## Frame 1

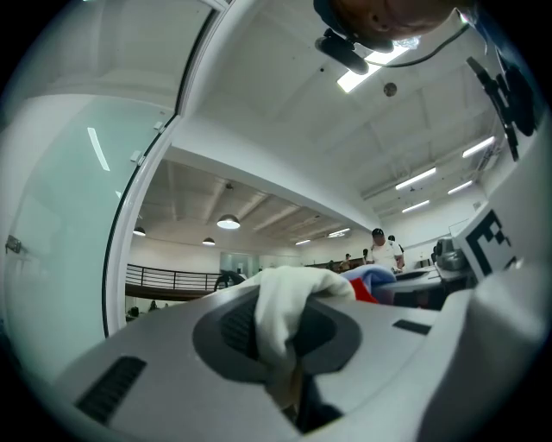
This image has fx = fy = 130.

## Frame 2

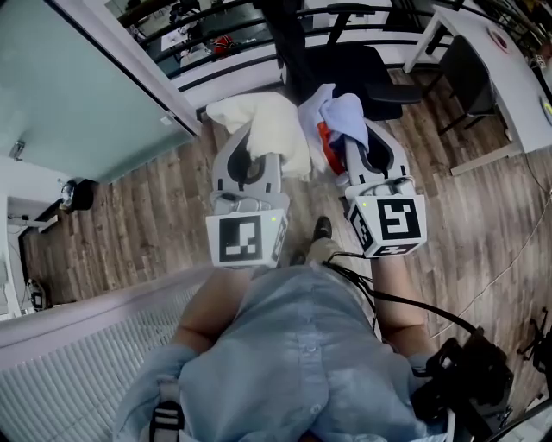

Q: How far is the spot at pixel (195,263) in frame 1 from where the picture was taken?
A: 514 cm
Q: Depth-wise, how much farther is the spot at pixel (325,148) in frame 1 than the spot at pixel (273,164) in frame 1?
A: 107 cm
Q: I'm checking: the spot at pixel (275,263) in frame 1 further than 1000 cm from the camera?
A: No
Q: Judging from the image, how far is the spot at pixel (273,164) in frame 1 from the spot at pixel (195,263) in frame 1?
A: 561 cm
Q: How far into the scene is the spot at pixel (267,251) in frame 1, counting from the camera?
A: 721 cm
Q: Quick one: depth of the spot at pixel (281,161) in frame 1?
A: 185 cm
